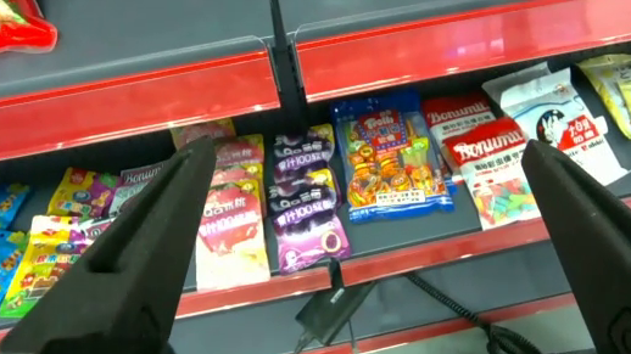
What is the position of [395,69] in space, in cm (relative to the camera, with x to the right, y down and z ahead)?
(5.5, -7.4, 27.0)

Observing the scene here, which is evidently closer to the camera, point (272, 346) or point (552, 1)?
point (552, 1)

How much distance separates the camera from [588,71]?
731 millimetres

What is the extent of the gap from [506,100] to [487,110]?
0.038m

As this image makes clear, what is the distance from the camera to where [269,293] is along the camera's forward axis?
2.072 feet

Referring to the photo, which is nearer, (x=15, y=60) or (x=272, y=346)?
(x=15, y=60)

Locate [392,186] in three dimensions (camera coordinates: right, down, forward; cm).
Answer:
(12.4, 1.6, 62.8)

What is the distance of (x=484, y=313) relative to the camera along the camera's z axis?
36.90 inches

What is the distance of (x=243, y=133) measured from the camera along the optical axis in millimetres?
757

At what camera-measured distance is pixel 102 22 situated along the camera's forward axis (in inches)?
11.98

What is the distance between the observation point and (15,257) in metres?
0.703

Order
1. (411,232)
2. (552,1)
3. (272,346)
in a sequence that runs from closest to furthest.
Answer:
(552,1) → (411,232) → (272,346)

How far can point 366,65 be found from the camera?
26.7cm

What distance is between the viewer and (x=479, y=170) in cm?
62.2

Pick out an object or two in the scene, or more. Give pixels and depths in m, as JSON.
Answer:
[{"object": "snack bags", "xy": [489, 163], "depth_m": 0.623}]

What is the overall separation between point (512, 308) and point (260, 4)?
0.945 metres

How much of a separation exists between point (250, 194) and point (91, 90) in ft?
1.276

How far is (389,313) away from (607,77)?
68.4 centimetres
